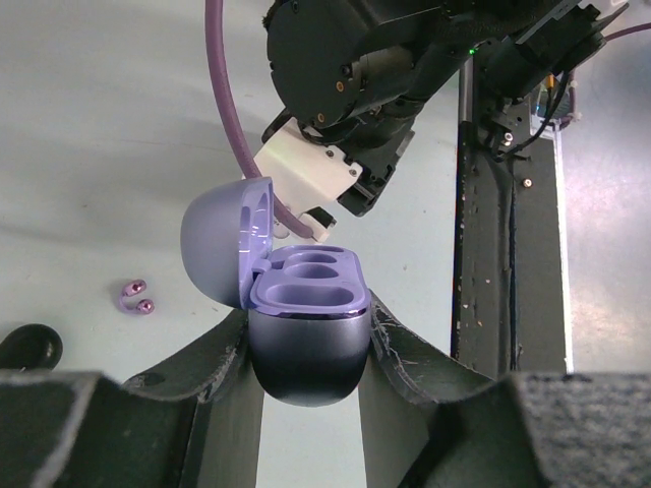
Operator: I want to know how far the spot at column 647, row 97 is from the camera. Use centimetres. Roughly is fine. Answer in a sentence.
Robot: The depth of the spot at column 647, row 97 is 59 cm.
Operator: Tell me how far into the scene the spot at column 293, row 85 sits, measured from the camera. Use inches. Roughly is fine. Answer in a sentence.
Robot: The distance between the lens and the spot at column 293, row 85 is 8 in.
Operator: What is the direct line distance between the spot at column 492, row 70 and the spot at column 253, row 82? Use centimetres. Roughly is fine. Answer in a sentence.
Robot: distance from the spot at column 492, row 70 to the spot at column 253, row 82 is roughly 27 cm
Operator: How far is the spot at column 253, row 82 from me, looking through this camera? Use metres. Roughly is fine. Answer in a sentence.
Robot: The spot at column 253, row 82 appears at a camera distance of 0.45 m.
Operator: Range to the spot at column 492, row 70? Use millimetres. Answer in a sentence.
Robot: Seen from the camera, the spot at column 492, row 70 lies at a depth of 498 mm.
